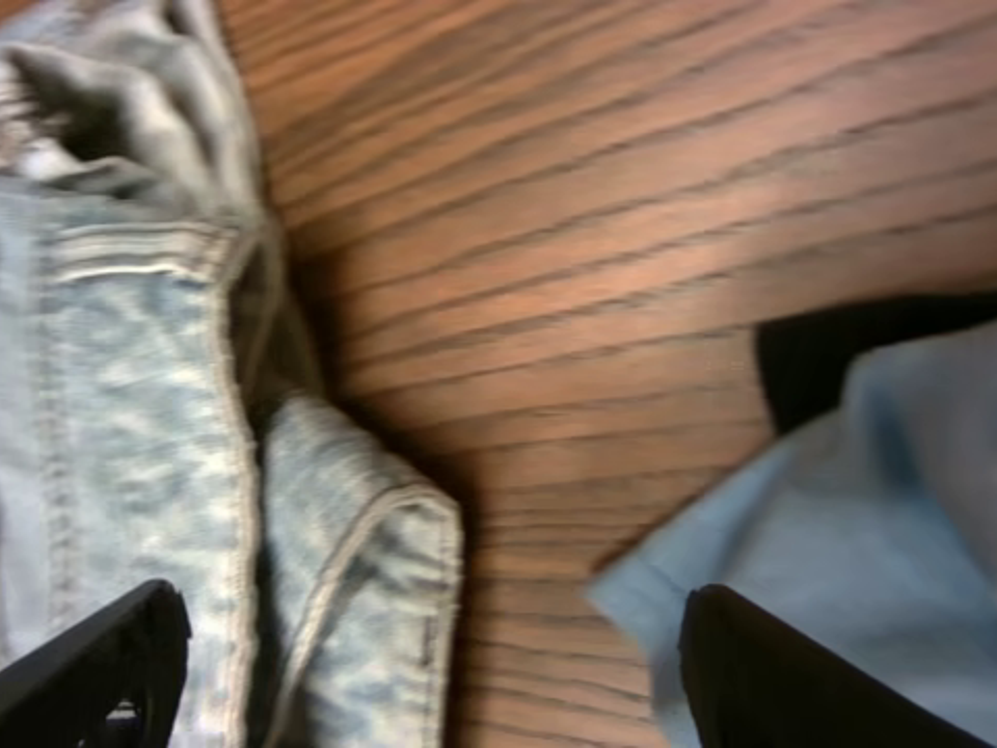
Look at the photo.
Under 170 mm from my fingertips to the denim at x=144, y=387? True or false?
true
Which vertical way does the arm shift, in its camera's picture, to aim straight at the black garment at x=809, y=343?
up
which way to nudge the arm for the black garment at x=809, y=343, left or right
right
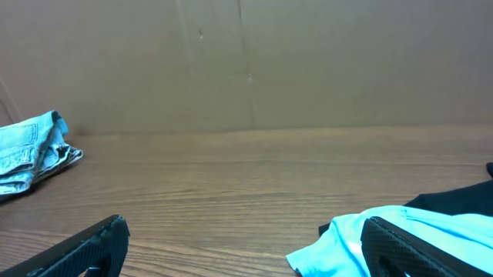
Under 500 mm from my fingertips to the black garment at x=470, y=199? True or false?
true
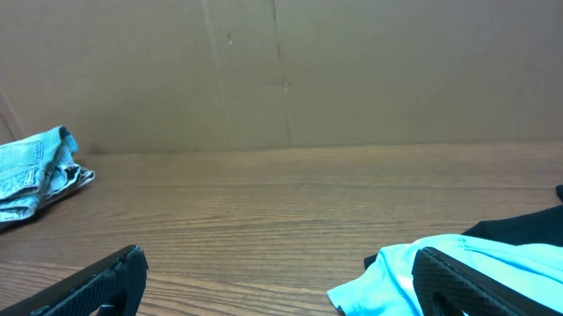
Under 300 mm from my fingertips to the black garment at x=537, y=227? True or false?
false
